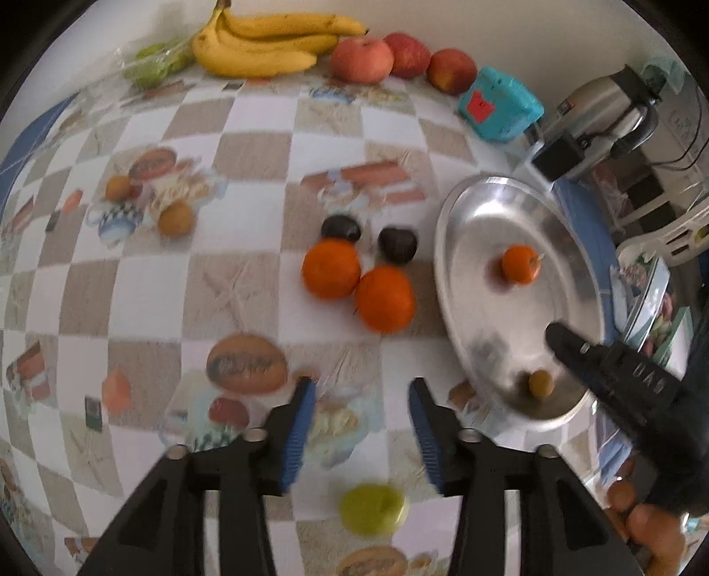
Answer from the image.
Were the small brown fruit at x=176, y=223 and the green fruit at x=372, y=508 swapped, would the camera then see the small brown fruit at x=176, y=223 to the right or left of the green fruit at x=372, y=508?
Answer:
right
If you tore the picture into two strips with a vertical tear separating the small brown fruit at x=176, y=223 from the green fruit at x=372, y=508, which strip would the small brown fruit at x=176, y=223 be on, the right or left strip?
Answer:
left
